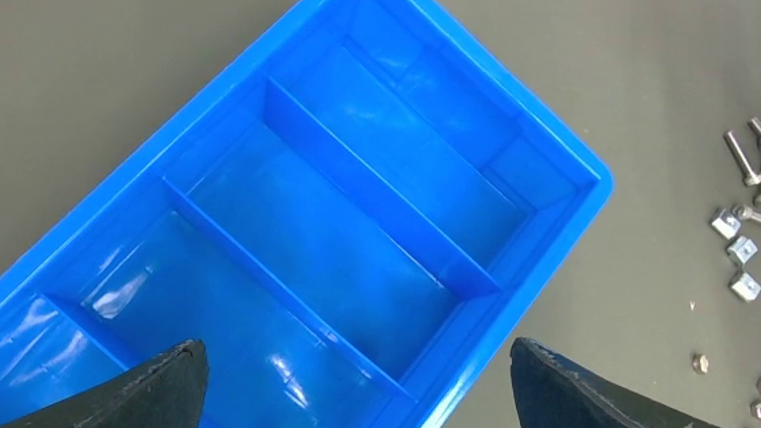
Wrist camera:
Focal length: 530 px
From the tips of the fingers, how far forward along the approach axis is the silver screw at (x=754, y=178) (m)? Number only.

0.263

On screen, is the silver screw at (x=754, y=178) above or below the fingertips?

above

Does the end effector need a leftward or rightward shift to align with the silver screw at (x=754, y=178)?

right

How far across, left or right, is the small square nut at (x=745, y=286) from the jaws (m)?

right by 0.306

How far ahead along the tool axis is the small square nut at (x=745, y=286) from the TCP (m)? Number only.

0.185

